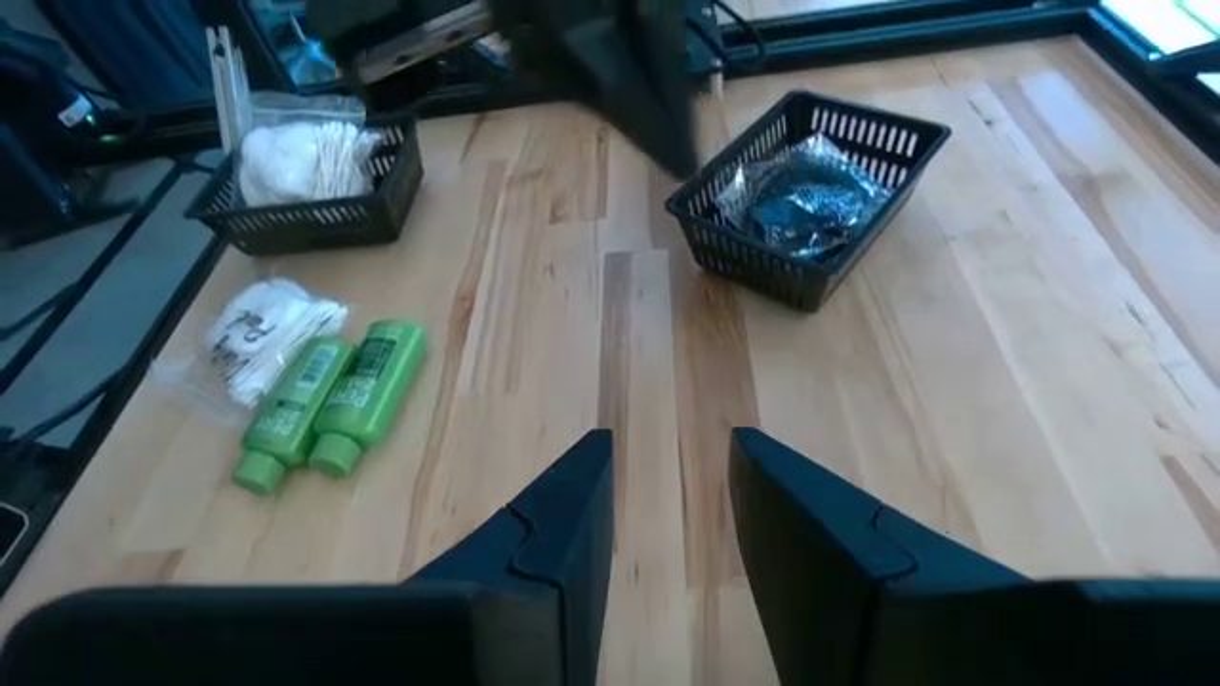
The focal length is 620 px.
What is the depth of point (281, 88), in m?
0.568
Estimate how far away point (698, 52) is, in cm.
53.5
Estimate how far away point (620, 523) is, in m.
0.301
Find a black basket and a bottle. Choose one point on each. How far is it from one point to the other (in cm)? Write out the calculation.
Black basket: at (891, 143), depth: about 40.6 cm
Bottle: at (353, 422), depth: about 33.6 cm
Difference in the image plane: about 36.7 cm
Depth difference = 40.6 - 33.6 = 7.0 cm
Distance = sqrt(difference in the image plane^2 + depth difference^2) = sqrt(36.7^2 + 7.0^2) = 37.4 cm
